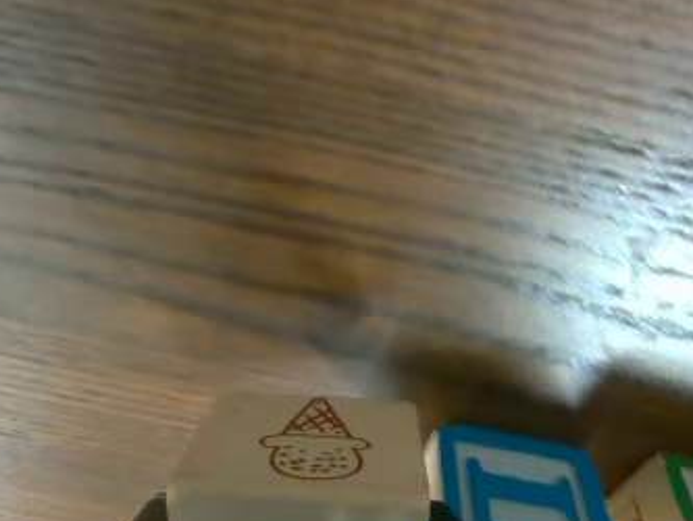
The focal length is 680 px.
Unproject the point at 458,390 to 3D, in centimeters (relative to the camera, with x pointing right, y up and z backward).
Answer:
(1.9, -2.3, -11.9)

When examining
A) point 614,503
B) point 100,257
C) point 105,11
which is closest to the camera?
point 105,11

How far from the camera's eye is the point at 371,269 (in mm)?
103

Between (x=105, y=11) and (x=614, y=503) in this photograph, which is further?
(x=614, y=503)

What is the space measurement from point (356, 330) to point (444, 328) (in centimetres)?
1.4

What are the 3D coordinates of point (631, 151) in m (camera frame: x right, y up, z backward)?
(0.037, 0.014, -0.091)

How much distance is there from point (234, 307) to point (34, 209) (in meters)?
0.034

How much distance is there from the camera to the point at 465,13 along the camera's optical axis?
0.081 metres

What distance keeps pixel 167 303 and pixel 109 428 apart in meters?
0.037

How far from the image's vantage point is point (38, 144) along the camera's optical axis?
0.091 m

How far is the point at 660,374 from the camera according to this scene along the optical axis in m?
0.116

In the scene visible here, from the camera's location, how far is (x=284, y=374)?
0.385ft

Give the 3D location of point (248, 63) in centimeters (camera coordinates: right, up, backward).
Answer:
(-1.2, 2.4, -8.4)

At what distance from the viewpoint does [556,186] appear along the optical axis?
95 mm

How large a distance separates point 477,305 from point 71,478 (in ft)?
0.309

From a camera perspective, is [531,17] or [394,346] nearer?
[531,17]

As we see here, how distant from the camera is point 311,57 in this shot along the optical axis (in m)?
0.084

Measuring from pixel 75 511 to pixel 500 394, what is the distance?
0.098 m

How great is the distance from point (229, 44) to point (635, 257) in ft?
0.212

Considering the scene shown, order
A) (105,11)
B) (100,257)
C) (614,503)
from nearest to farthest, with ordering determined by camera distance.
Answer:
1. (105,11)
2. (100,257)
3. (614,503)

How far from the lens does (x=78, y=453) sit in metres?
0.133

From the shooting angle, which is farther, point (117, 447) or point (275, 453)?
point (117, 447)

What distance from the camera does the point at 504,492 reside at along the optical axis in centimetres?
11.4
